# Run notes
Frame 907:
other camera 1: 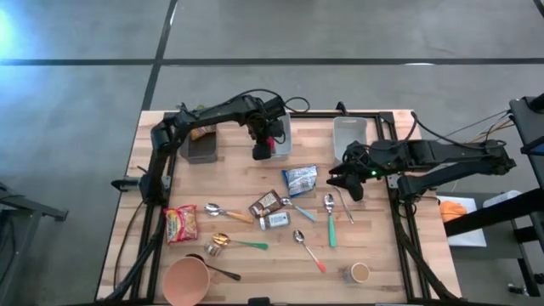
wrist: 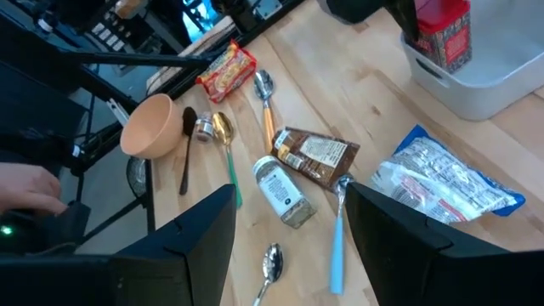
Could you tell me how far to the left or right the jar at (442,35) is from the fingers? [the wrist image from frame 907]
Right: 17.2 cm.
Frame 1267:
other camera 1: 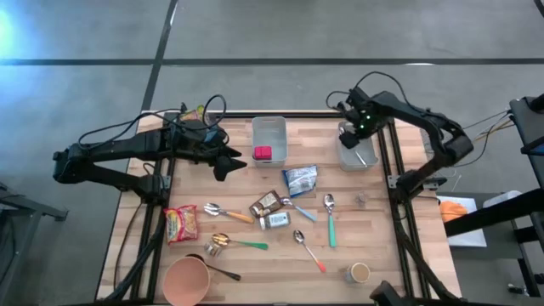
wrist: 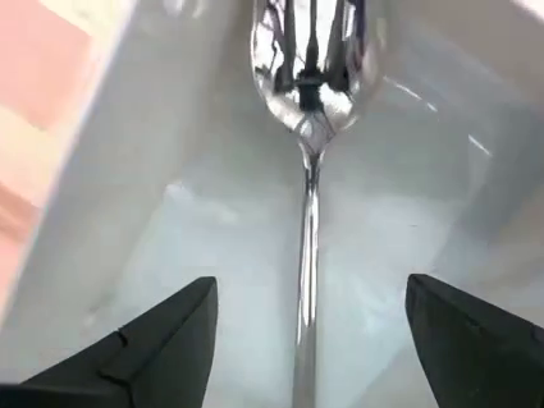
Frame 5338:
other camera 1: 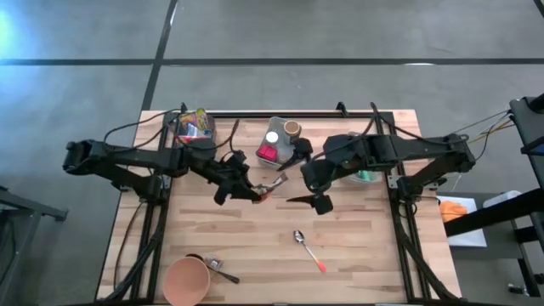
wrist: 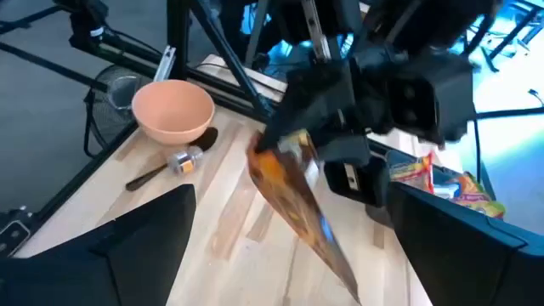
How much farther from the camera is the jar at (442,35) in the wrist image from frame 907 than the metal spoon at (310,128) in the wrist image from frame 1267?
15.0 cm.
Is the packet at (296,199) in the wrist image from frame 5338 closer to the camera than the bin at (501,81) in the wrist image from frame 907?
Yes.
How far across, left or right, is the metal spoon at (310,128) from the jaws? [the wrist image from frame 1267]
Left: 0.1 cm.
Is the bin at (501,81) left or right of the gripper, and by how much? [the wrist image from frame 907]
Right: 22.4 cm.
